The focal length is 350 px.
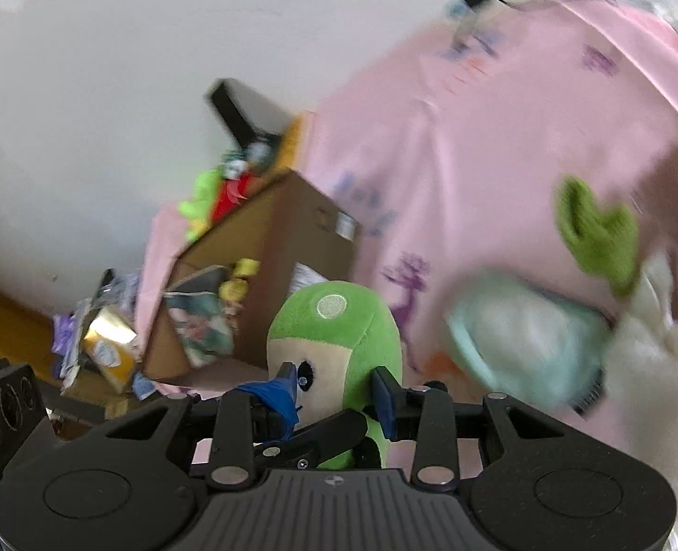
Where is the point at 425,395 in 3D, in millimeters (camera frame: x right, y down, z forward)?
(24, 33, 91)

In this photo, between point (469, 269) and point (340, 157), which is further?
point (340, 157)

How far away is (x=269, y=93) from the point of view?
666mm

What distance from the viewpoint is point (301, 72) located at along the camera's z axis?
62.3cm

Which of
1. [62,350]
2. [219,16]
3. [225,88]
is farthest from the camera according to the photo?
[62,350]

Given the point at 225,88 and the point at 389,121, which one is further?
the point at 225,88

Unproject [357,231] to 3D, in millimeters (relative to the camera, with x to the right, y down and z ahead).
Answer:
(21, -50, 397)

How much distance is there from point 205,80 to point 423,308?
670 millimetres

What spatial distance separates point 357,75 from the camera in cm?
61.6

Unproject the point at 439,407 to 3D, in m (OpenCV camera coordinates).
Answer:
(0.025, 0.033, 0.082)

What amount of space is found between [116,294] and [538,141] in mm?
1163

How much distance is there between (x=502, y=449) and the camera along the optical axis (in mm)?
61

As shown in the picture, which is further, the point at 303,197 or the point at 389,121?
the point at 389,121

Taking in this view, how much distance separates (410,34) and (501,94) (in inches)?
12.95

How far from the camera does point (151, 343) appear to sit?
0.48 meters

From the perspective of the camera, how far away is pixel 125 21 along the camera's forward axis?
1.582 feet

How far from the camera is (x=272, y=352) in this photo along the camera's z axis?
0.16m

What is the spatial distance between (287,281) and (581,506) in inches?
11.07

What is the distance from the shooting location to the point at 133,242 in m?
1.14

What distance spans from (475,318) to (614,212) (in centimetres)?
11.7

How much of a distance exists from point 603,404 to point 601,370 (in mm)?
22

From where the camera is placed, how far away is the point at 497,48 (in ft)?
1.17

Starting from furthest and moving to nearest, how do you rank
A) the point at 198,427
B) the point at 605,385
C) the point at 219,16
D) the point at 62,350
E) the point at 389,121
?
the point at 62,350, the point at 219,16, the point at 389,121, the point at 605,385, the point at 198,427
